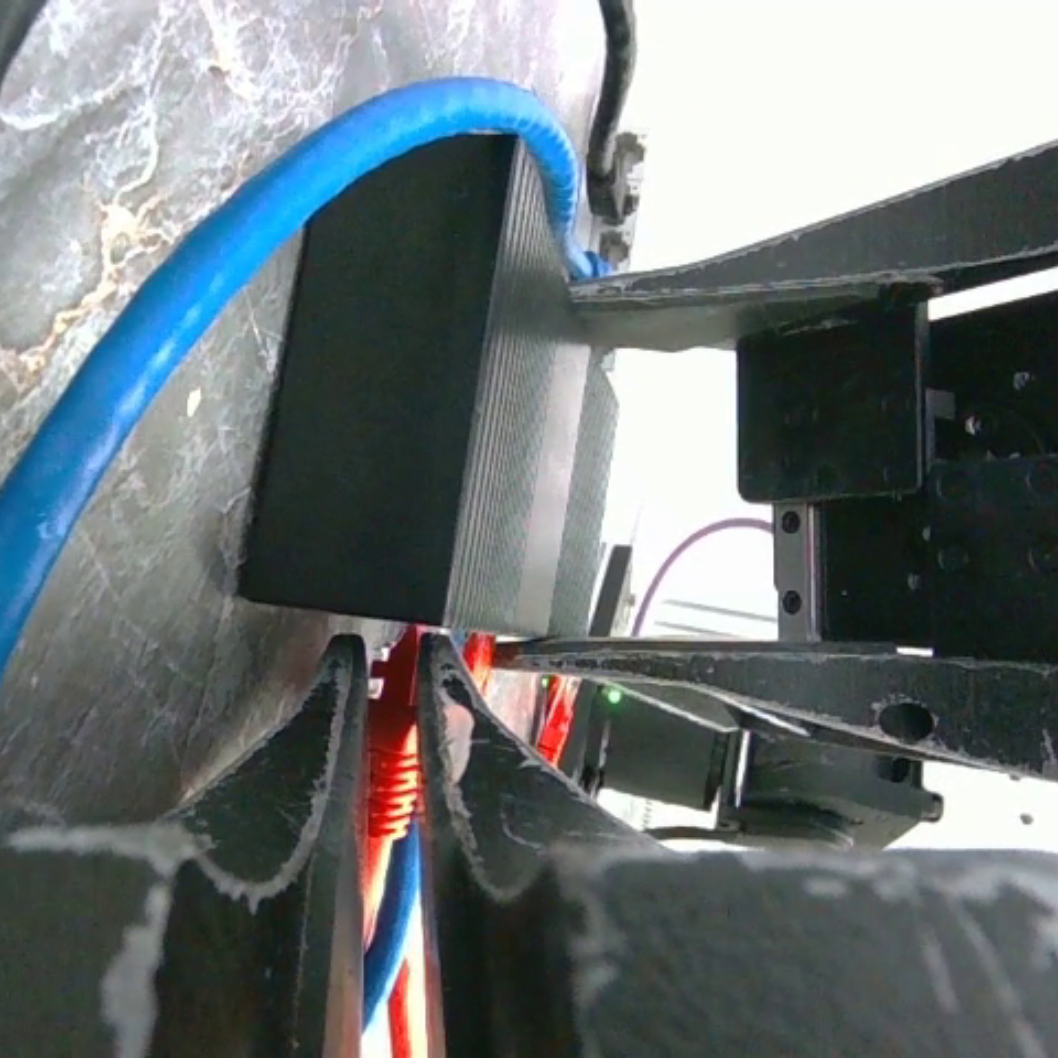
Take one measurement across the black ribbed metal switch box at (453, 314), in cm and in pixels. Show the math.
Real size ≈ 6.3 cm
Edge pixels: (412, 620), (477, 137)
Apparent size = √((477 − 412)² + (620 − 137)²) = 487 px
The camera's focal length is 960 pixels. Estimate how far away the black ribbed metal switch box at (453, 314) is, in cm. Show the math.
Depth = focal length × real size ÷ apparent size = 960 × 6.3 ÷ 487 = 12.4 cm
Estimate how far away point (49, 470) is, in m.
0.071
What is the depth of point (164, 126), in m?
0.099
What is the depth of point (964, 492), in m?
0.194
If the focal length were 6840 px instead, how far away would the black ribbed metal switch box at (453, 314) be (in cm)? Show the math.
Depth = focal length × real size ÷ apparent size = 6840 × 6.3 ÷ 487 = 88.5 cm
